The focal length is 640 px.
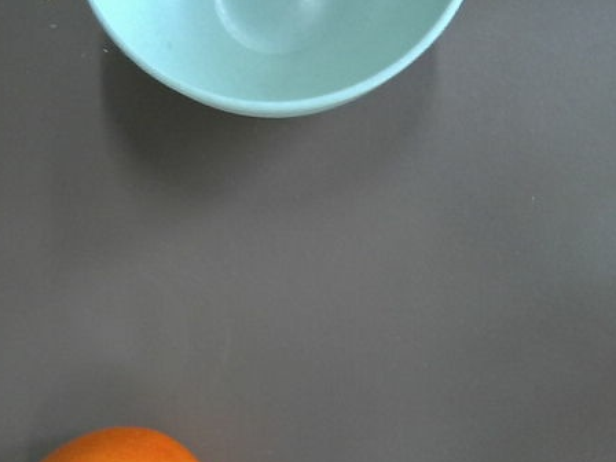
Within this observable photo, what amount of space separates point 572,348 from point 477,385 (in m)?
0.039

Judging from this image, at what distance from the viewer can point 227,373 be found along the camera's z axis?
24.6 centimetres

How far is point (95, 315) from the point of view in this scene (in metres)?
0.247

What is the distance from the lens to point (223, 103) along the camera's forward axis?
197 mm

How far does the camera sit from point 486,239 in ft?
0.826

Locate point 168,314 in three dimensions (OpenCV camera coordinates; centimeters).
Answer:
(-5.5, 3.3, 24.7)

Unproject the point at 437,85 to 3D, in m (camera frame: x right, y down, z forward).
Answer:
(0.052, -0.058, 0.257)

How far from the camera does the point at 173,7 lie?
243 millimetres

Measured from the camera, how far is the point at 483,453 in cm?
24.5

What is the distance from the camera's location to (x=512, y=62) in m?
0.259

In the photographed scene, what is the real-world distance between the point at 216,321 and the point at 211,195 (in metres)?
0.049

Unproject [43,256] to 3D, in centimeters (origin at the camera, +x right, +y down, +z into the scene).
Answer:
(-10.6, 1.0, 24.9)

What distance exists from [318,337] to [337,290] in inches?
0.77

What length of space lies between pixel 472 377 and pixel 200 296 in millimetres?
109

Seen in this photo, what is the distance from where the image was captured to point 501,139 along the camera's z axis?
0.256 metres

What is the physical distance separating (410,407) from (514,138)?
11.3cm

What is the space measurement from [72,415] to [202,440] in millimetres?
52

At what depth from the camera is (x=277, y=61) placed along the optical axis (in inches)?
9.79
